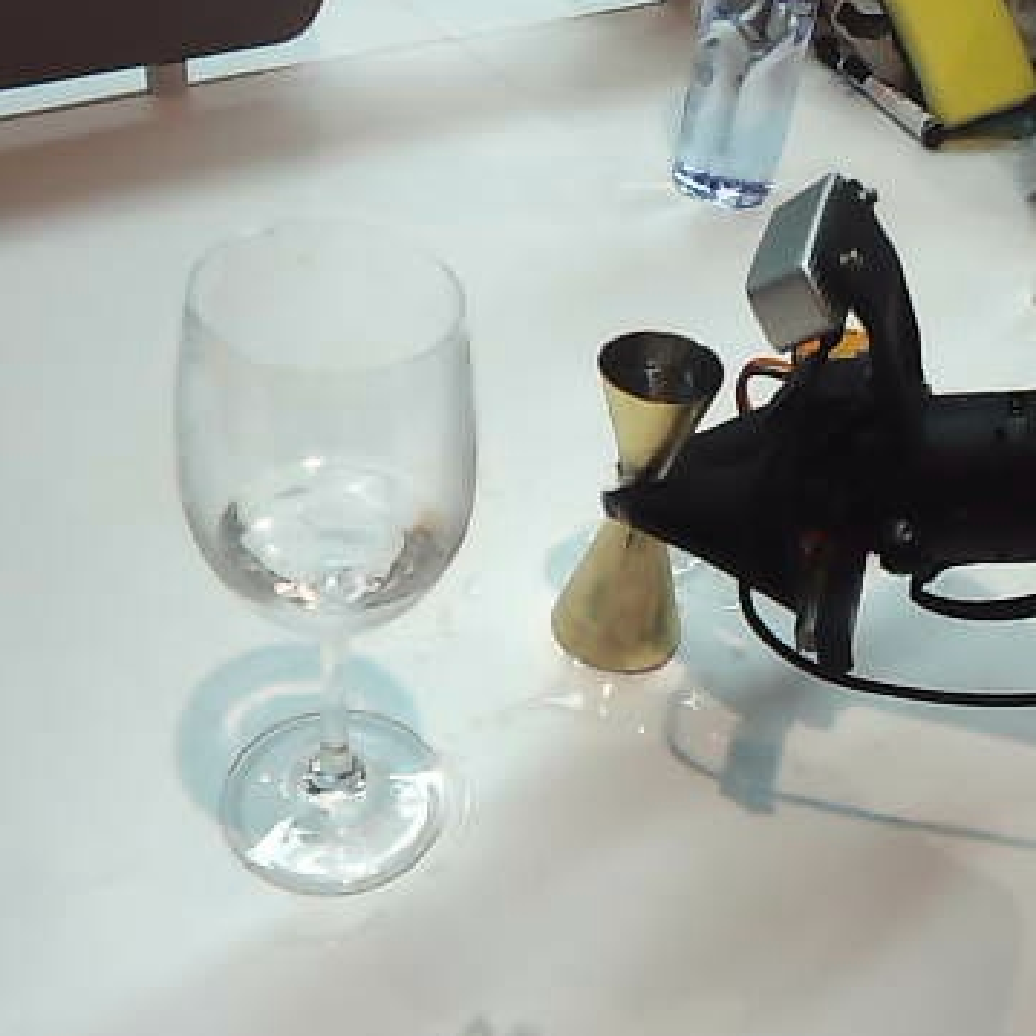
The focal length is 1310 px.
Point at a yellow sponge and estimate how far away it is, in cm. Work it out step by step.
Location: (947, 7)
Edges: (909, 59), (1007, 18)
Span in the image = √((1007 − 909)² + (59 − 18)²) = 106 px
Physical span ≈ 7.1 cm
Depth = focal length × physical span / span in the image = 1310 × 7.1 / 106 = 87.7 cm
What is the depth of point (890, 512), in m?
0.417
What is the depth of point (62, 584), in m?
0.496
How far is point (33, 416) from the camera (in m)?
0.560
